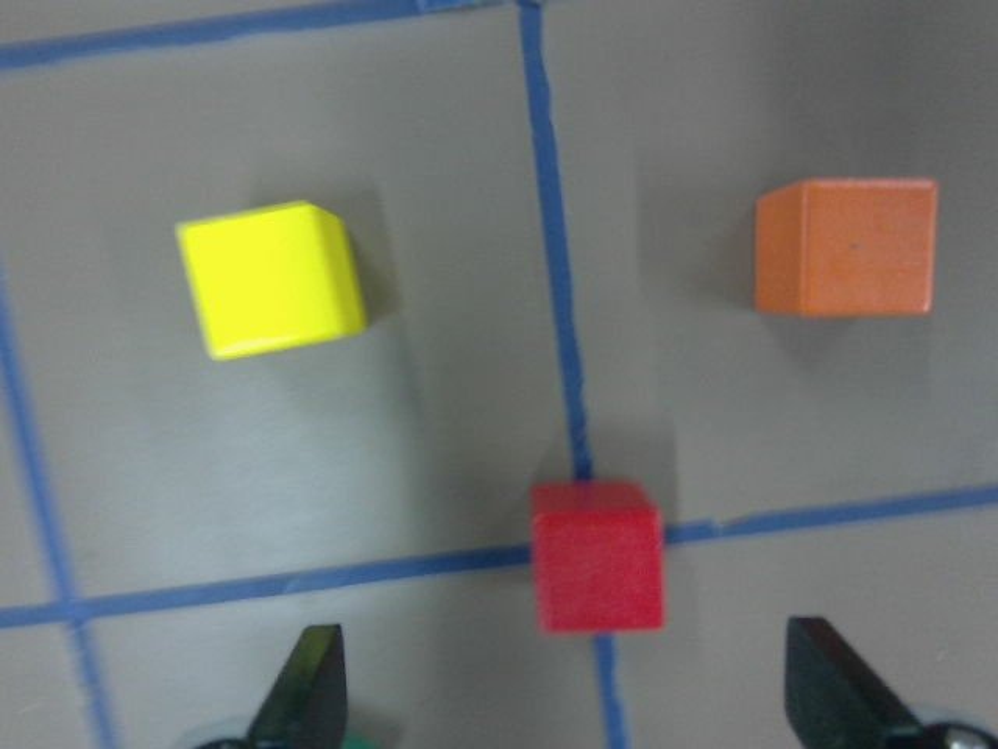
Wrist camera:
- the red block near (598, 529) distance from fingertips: 13.5cm
